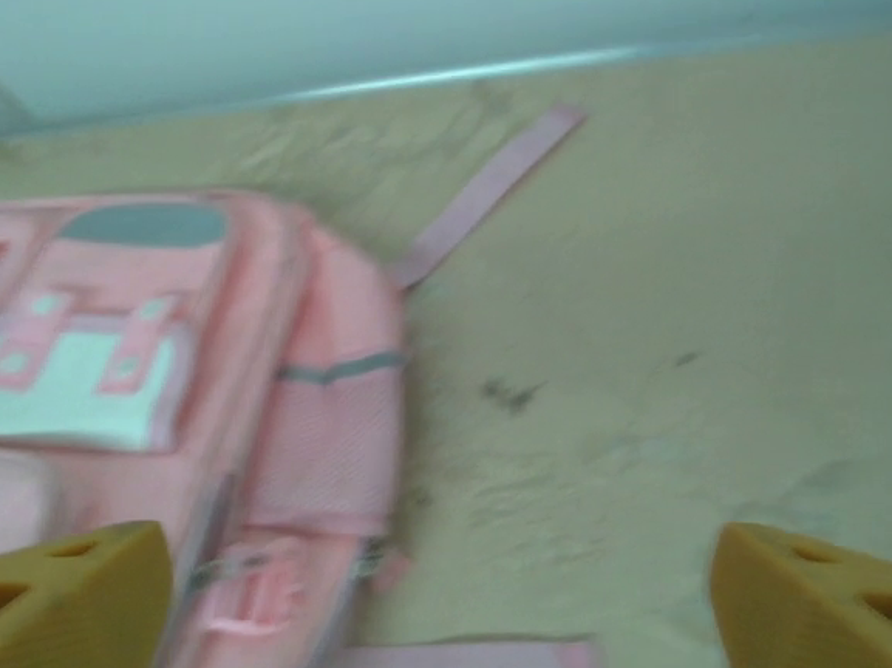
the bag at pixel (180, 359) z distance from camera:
287 mm.
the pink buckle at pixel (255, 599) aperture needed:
36 mm.
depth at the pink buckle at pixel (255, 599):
250 mm.
